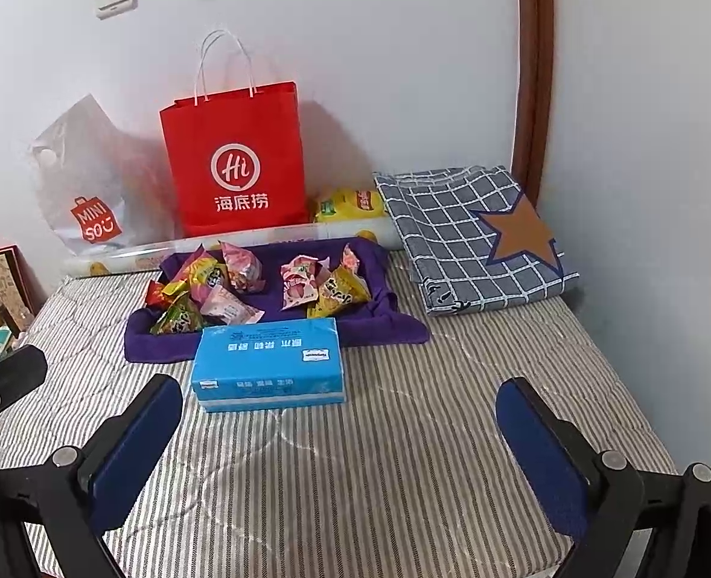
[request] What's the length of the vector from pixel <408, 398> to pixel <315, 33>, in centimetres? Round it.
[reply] 60 cm
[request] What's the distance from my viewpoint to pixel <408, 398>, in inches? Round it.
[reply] The depth is 15 in.
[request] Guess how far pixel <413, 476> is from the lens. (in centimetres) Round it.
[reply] I'd say 32 cm.
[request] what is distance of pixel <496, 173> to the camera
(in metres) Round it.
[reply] Somewhere near 0.65 m.
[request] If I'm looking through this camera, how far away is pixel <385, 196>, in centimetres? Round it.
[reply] Pixel <385, 196> sits about 60 cm away.
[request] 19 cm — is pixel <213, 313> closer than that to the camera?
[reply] No
